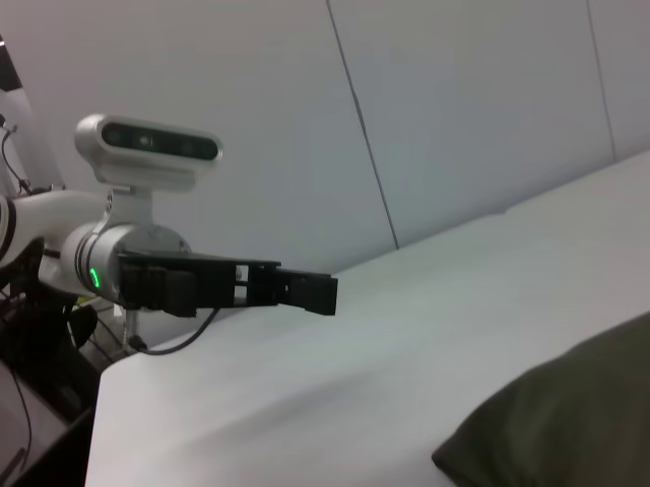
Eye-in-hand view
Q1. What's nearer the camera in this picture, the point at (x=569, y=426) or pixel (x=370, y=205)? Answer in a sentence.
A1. That's the point at (x=569, y=426).

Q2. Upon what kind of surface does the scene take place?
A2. A plain white tabletop

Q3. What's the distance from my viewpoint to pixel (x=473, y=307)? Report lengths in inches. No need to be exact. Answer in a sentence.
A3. It's roughly 25 inches from the lens.

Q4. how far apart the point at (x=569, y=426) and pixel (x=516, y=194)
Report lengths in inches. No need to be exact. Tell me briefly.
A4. Close to 24 inches.

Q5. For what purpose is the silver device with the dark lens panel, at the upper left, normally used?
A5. Capturing images

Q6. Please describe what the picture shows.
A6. A white robotic arm with a black gripper and a mounted camera extends over a white surface beside a pale panelled wall, with a dark green item at the lower right.

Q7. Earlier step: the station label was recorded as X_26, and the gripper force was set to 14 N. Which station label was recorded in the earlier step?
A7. The recorded station label was X_26.

